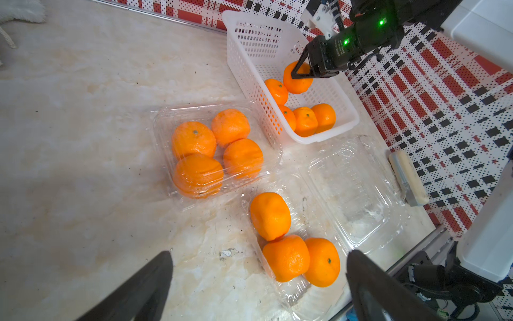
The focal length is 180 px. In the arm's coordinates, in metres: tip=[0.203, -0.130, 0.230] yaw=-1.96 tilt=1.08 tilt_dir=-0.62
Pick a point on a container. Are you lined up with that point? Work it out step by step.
Container: at (309, 301)
Where the gripper would land if lowered vertically: (199, 273)
Gap right in the image ~ 0.192 m
Gap up in the image ~ -0.037 m
Image right, in the arm's axes = (cos(yaw), sin(yaw)) = (cos(-1.96), sin(-1.96)) = (-0.379, -0.925)
Image up, in the arm's axes = (-sin(yaw), cos(yaw)) = (0.925, -0.379)
Move = gap right * image right + gap up * image up = 0.192 * (-0.379, -0.925) + (-0.037) * (0.925, -0.379) = (-0.107, -0.164) m
Target = tip + move = (0.203, -0.130) + (-0.107, -0.164) = (0.096, -0.294) m
Length of the move = sqrt((-0.107)**2 + (-0.164)**2) = 0.196 m
Lined up (within 0.02 m)? 0.196 >= 0.02, so no
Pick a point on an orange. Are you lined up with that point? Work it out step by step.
Orange: at (286, 253)
Where the gripper would land if lowered vertically: (199, 273)
Gap right in the image ~ 0.110 m
Gap up in the image ~ 0.024 m
Image right, in the arm's axes = (cos(yaw), sin(yaw)) = (cos(-1.96), sin(-1.96)) = (-0.379, -0.925)
Image up, in the arm's axes = (-sin(yaw), cos(yaw)) = (0.925, -0.379)
Move = gap right * image right + gap up * image up = 0.110 * (-0.379, -0.925) + 0.024 * (0.925, -0.379) = (-0.019, -0.111) m
Target = tip + move = (0.203, -0.130) + (-0.019, -0.111) = (0.184, -0.241) m
Length of the move = sqrt((-0.019)**2 + (-0.111)**2) = 0.113 m
Lined up (within 0.02 m)? 0.113 >= 0.02, so no
